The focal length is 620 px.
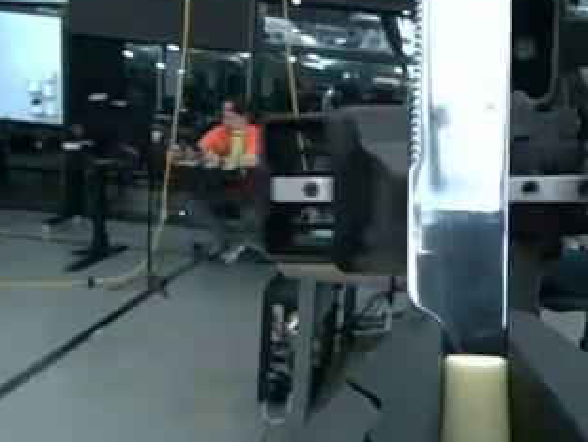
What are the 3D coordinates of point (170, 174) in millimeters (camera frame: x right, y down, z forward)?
(-791, -308, 4337)

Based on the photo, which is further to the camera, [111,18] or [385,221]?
[111,18]

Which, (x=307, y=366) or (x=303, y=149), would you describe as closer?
(x=303, y=149)

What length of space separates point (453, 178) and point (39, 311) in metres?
3.881

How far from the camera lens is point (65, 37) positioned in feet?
16.343

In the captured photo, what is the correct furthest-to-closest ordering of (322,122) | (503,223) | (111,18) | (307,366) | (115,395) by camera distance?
(111,18)
(115,395)
(307,366)
(322,122)
(503,223)

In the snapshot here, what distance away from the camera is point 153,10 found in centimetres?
485.4

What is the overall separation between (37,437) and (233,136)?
2.559 m

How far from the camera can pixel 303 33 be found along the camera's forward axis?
4706 mm

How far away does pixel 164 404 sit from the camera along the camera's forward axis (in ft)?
8.853

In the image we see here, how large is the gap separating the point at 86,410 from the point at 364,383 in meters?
2.801

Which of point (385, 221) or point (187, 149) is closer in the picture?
point (385, 221)

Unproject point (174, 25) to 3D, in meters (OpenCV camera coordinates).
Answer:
(-0.857, -1.450, 4.843)

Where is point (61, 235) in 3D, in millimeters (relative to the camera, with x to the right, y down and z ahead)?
(-1721, 112, 5099)

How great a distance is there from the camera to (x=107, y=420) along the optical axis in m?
2.563

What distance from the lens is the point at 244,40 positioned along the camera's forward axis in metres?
4.784

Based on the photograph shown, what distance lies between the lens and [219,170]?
4.425 m

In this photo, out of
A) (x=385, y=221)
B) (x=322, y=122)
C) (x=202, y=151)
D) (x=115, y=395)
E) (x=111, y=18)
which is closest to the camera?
(x=385, y=221)

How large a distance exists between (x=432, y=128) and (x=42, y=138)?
5438mm

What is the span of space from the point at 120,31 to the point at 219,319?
8.126ft

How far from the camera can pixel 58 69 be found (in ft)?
16.433

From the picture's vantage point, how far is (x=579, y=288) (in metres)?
2.200

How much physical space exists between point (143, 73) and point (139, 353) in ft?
8.102
